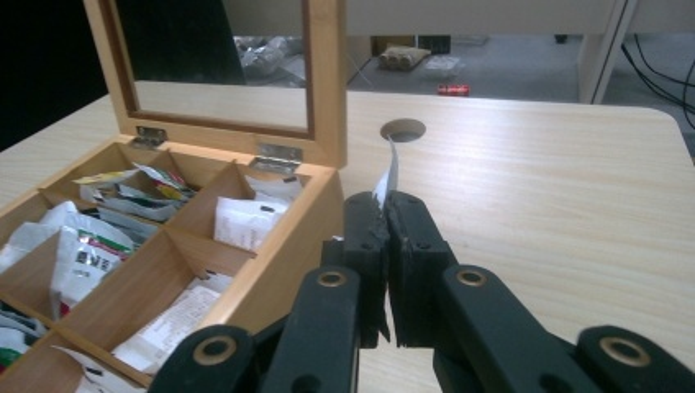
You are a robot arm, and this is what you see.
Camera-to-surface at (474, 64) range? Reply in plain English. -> The camera sees the surface at (474, 64) at a depth of 1873 mm.
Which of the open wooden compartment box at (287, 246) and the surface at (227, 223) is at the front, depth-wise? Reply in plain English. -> From the camera's viewpoint, the closer of the open wooden compartment box at (287, 246) and the surface at (227, 223) is the open wooden compartment box at (287, 246).
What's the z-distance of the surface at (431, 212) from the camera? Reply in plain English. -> Looking through the camera, the surface at (431, 212) is about 295 mm away.
